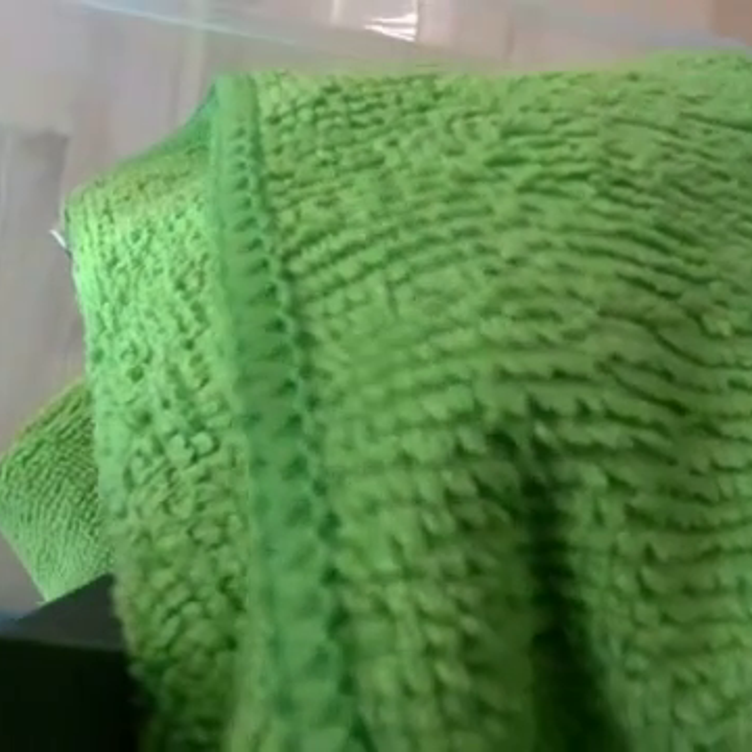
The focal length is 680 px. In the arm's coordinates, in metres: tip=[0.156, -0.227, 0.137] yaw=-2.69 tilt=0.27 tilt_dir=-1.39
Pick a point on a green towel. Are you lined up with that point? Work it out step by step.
Green towel: pixel (542, 377)
Spot straight below the gripper: (482, 499)
Gap right in the picture ≈ -0.004 m
Gap up in the picture ≈ 0.024 m
Picture right, in the arm's axes = (cos(yaw), sin(yaw)) = (cos(-2.69), sin(-2.69)) = (-0.900, -0.436)
Picture up, in the arm's axes = (-sin(yaw), cos(yaw)) = (0.436, -0.900)
Move = gap right × picture right + gap up × picture up = -0.004 × (-0.900, -0.436) + 0.024 × (0.436, -0.900) = (0.014, -0.020) m
New position = tip + move = (0.156, -0.227) + (0.014, -0.020) = (0.170, -0.247) m
Length of the move = √(0.014² + (-0.020)²) = 0.024 m
Lined up (within 0.02 m)? 0.024 ≥ 0.02, so no
